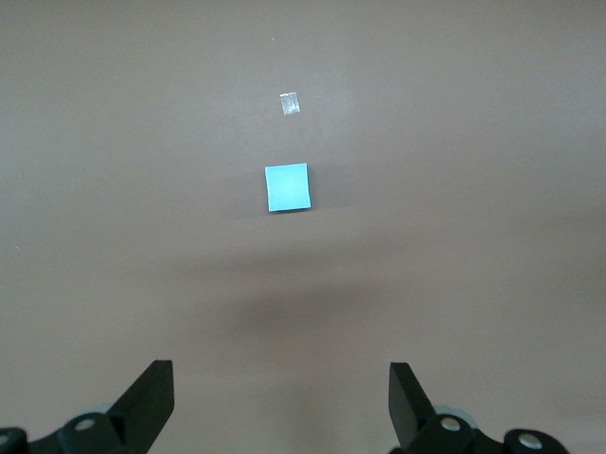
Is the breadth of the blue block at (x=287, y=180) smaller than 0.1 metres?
yes
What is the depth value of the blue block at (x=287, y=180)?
The blue block at (x=287, y=180) sits about 548 millimetres away.
